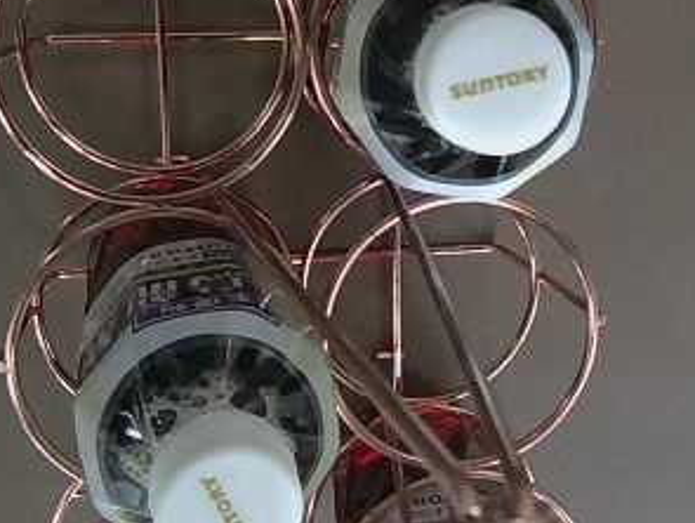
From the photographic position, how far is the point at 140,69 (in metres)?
0.419

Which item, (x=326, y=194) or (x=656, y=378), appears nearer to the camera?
(x=326, y=194)

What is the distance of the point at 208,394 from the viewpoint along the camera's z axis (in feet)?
0.878

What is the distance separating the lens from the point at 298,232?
439 mm

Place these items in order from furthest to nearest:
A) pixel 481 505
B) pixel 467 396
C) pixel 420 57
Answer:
pixel 467 396 → pixel 420 57 → pixel 481 505

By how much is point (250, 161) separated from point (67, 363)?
0.355ft

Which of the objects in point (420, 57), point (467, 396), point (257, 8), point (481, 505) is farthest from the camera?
point (467, 396)

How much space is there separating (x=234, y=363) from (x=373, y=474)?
14.8cm

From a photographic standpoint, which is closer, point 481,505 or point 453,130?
point 481,505

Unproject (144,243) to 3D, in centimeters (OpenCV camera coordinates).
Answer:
(-6.6, -0.6, 36.7)

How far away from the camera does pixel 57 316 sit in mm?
436

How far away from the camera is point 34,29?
0.413 m

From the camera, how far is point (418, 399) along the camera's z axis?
45.7 cm

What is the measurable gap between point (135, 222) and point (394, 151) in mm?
126

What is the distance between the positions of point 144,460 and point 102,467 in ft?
0.060

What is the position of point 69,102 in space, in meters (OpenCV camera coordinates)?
(-0.105, -0.060, 0.419)

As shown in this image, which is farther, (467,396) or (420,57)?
(467,396)

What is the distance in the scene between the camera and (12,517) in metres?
0.452

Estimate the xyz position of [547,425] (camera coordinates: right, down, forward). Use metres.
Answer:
(0.084, 0.068, 0.461)

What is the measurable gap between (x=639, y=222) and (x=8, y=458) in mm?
270

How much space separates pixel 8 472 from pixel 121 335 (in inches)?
6.99

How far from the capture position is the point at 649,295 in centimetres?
46.1

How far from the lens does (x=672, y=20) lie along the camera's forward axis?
0.436 m
